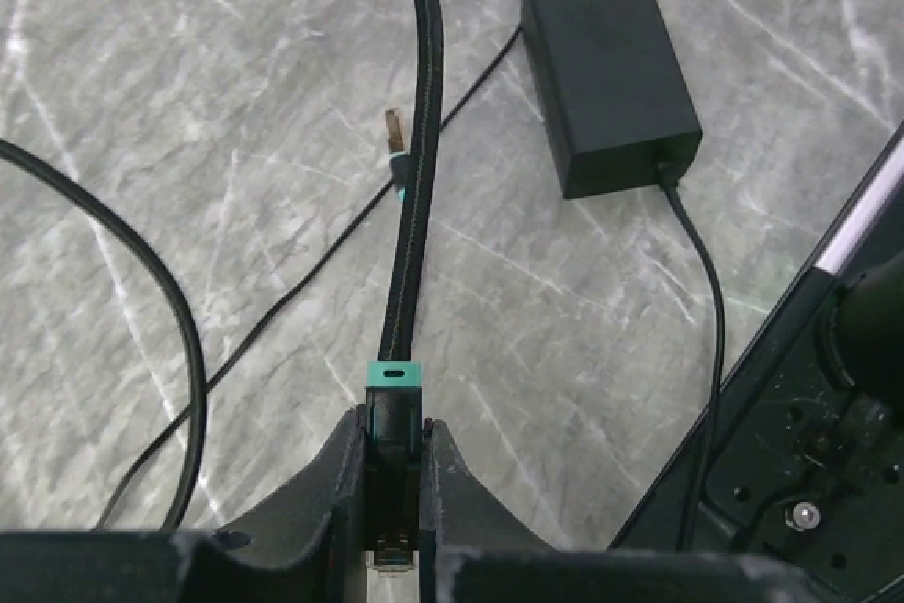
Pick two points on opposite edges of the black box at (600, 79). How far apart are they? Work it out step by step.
Actual span: about 6.0 cm
Edge pixels: (541, 94), (676, 60)
Span in the image = sqrt((676 - 541)^2 + (94 - 60)^2) = 139 px
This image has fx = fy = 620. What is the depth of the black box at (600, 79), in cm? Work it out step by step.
Depth = focal length * actual span / span in the image = 620 * 6.0 / 139 = 26.8 cm
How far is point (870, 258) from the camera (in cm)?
26.9
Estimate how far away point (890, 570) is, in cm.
22.8
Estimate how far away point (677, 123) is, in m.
0.262
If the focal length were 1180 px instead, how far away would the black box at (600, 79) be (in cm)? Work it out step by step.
Depth = focal length * actual span / span in the image = 1180 * 6.0 / 139 = 50.9 cm
